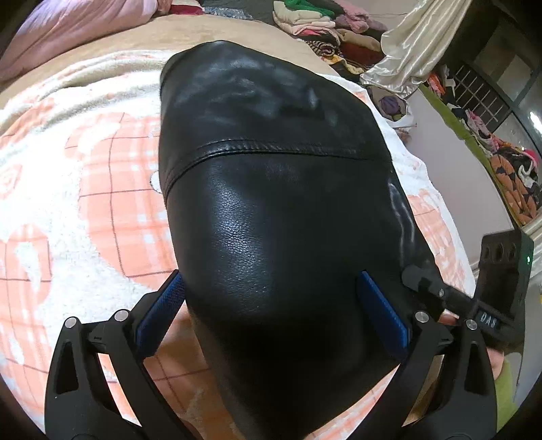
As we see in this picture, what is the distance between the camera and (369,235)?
0.113 meters

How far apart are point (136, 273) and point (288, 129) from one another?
0.484 feet

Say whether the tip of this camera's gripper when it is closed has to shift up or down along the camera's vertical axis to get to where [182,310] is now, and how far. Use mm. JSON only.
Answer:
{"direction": "down", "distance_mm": 34}

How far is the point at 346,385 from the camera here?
8.3cm

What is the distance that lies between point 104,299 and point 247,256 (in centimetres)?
12.5

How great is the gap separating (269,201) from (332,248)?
3.9 cm

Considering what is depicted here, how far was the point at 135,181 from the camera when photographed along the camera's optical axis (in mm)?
168

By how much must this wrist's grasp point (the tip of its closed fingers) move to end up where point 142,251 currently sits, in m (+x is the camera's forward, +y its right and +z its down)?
(0.011, -0.101, -0.006)

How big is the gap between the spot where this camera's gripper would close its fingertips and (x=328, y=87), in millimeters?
148

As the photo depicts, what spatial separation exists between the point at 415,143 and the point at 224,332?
1.898 meters

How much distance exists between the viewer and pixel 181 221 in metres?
0.092

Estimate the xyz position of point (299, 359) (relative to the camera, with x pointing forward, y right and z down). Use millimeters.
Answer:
(80, 13, 67)

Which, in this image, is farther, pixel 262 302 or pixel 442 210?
pixel 442 210

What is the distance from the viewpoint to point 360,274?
9.9 centimetres

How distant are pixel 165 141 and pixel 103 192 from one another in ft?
0.341

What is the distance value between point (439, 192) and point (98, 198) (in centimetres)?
185.6

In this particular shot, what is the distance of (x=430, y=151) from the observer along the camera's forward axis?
1.262 meters

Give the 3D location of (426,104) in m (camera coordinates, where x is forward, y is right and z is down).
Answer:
(1.189, 1.300, -0.929)

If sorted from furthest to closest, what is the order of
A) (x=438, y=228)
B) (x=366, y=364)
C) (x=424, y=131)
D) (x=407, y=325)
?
1. (x=424, y=131)
2. (x=438, y=228)
3. (x=366, y=364)
4. (x=407, y=325)

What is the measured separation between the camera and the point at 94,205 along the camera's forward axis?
0.139m

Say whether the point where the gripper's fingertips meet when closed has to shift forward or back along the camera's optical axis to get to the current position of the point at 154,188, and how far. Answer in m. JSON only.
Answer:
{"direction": "forward", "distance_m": 0.043}

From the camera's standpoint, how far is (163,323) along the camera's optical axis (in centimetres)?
7.3

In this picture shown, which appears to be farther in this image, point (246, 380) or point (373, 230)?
point (373, 230)

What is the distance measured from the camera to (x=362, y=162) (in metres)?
0.136

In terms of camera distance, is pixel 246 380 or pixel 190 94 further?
pixel 190 94

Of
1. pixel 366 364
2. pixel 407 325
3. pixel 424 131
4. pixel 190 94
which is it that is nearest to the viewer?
pixel 407 325

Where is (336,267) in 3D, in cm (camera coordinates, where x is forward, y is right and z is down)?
(9.8, 3.3, 2.6)
